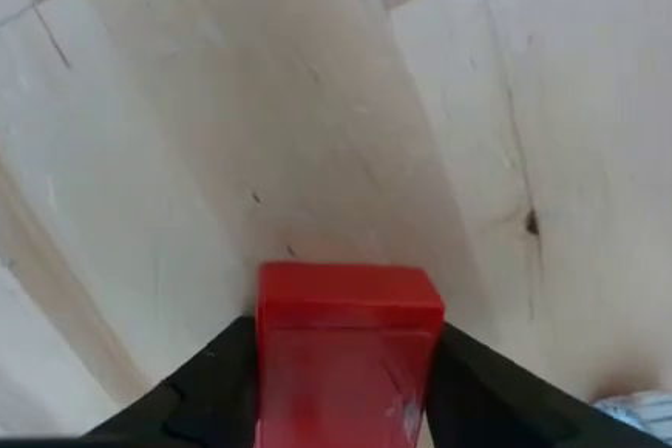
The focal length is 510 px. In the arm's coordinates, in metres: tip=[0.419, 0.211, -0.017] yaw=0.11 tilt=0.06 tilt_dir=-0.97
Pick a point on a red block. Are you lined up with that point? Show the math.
Red block: at (346, 382)
Where the gripper would land: (342, 341)
Error right in the picture ≈ -0.001 m
Error up in the picture ≈ 0.006 m, after correcting for the viewing angle (in raw pixels, the point is below the landing spot)
Picture right, in the arm's axes = (cos(yaw), sin(yaw)) = (cos(0.11), sin(0.11)) = (0.994, 0.110)
Picture up, in the arm's axes = (-sin(yaw), cos(yaw)) = (-0.110, 0.994)
Move = error right · picture right + error up · picture up = -0.001 · (0.994, 0.110) + 0.006 · (-0.110, 0.994) = (-0.002, 0.006) m
Goal = tip + move = (0.419, 0.211) + (-0.002, 0.006) = (0.417, 0.217) m
Length of the move = √((-0.002)² + 0.006²) = 0.006 m
Lined up (within 0.02 m)? 0.006 < 0.02, so yes
